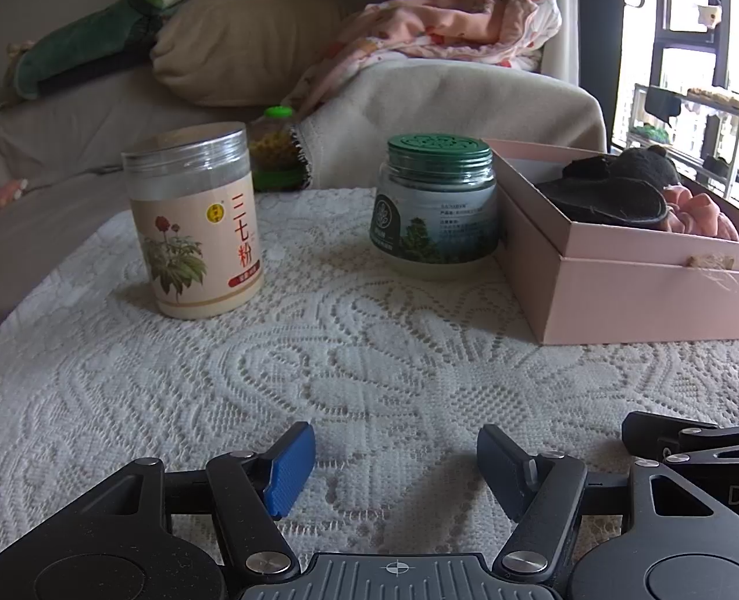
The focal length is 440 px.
How much distance separates the camera from pixel 664,413 (cm)? Digits only. Answer: 16.4
Which one is farther, camera-wise: pixel 548,35 or pixel 414,298? Answer: pixel 548,35
What distance is pixel 45,411 from the camera at (cm)? Digits only. Answer: 17.2
Give me the direct distance from pixel 470,234 to pixel 228,384. (Unit: cm) Digits only. Answer: 15.6
